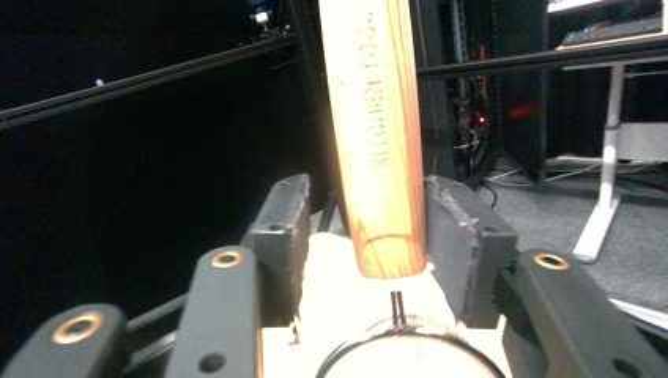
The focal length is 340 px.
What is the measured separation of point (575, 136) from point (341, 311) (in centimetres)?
181.0

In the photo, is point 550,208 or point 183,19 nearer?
point 183,19

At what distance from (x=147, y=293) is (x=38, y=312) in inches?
10.22

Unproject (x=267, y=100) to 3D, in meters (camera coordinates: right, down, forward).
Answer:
(-0.254, -0.339, 1.312)

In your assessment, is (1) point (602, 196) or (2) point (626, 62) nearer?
(2) point (626, 62)

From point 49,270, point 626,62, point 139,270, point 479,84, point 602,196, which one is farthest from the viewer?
point 479,84

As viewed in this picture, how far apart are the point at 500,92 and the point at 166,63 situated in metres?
1.572

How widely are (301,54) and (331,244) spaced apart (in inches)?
32.64

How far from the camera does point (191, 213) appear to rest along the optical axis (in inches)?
44.93

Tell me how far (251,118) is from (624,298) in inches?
53.58

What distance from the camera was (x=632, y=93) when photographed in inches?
55.30

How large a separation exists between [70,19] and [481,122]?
179.6cm

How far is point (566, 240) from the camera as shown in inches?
52.34

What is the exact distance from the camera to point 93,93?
0.889 metres

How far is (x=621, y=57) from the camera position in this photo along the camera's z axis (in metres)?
0.756

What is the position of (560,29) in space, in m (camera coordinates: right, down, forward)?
(0.843, -0.594, 1.264)

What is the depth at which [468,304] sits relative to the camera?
0.079 metres

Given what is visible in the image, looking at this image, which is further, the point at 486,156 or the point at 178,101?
the point at 486,156

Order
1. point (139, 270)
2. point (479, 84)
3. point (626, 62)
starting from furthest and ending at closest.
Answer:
point (479, 84) → point (139, 270) → point (626, 62)

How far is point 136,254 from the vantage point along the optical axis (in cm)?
103.0

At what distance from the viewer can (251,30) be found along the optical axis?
125.3cm

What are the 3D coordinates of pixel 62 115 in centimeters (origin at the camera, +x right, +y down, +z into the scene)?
(-69.0, -18.6, 86.5)

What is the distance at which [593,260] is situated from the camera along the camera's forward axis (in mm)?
1187
